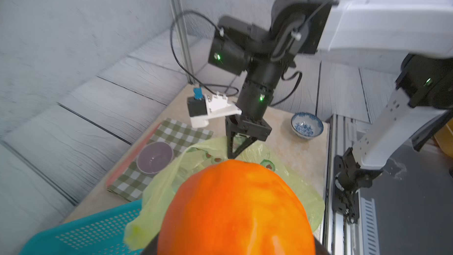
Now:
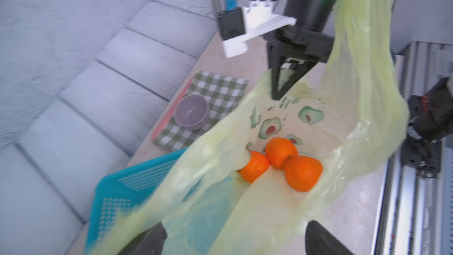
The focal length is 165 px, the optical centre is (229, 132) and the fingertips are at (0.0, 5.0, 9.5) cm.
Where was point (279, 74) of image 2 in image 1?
[232, 141]
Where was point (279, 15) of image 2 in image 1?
[232, 105]
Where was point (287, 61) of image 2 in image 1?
[237, 134]
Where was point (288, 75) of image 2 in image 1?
[241, 140]
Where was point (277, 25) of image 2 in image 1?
[229, 113]
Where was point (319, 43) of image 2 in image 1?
[256, 129]
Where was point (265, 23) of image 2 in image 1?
[221, 109]
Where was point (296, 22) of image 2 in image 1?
[242, 113]
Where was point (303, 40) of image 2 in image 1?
[244, 127]
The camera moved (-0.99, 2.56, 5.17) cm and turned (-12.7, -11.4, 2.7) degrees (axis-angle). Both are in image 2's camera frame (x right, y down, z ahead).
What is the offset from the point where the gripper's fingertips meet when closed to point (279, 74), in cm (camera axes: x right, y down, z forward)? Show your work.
Match in image 1: (232, 141)
Lens distortion: small, but non-square pixels can throw off triangulation
Depth by eye ≈ 24.1 cm
Right of the camera ≈ 7.3 cm
Down from the camera ≈ -8.0 cm
Offset = (right, down, depth) - fingertips = (7.3, -8.0, 24.1) - (0.0, 5.0, 9.5) = (7.3, -13.0, 14.6) cm
Is that point where the fingertips would close? no
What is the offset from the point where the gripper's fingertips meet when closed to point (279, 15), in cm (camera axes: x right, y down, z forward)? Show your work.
Match in image 1: (232, 105)
Lens distortion: small, but non-square pixels can throw off triangulation
Depth by eye ≈ 19.7 cm
Right of the camera ≈ 6.0 cm
Down from the camera ≈ -13.1 cm
Offset = (right, down, depth) - fingertips = (6.0, -13.1, 19.7) - (0.0, 5.0, 9.5) = (6.0, -18.1, 10.2) cm
Is that point where the fingertips would close? no
